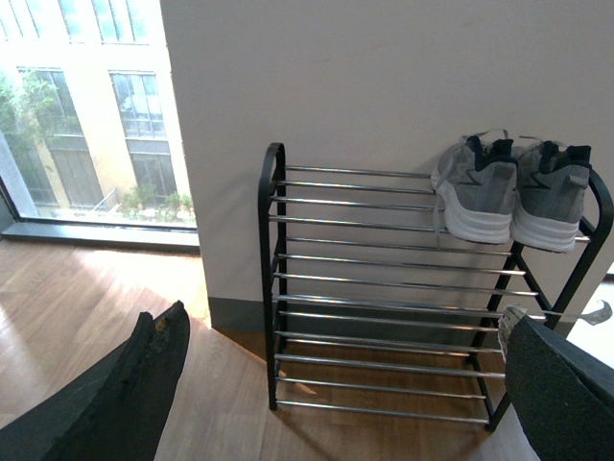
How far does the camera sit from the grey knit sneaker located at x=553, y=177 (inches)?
18.2 in

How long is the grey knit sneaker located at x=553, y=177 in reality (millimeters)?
135 mm

